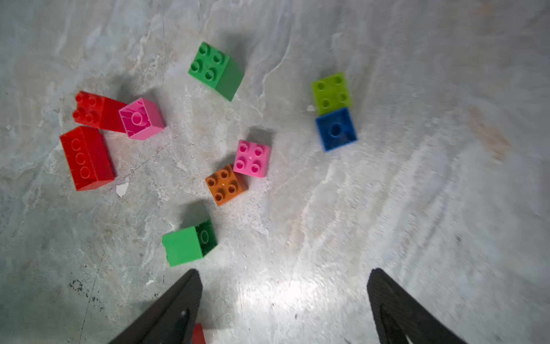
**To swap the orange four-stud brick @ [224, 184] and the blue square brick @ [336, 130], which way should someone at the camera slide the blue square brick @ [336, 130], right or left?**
left

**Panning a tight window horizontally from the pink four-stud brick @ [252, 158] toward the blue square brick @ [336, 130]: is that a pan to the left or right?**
right

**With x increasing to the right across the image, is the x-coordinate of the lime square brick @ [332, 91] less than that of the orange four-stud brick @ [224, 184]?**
no

